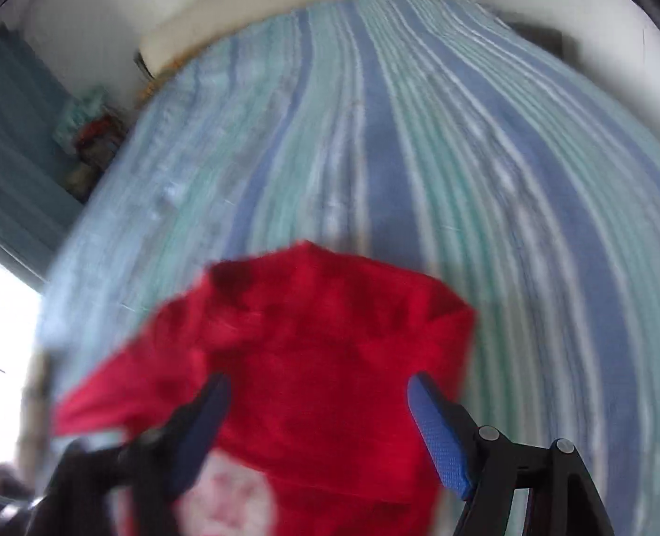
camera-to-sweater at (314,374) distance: 22.2 cm
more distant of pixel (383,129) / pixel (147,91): pixel (147,91)
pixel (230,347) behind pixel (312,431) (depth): 7.2 cm
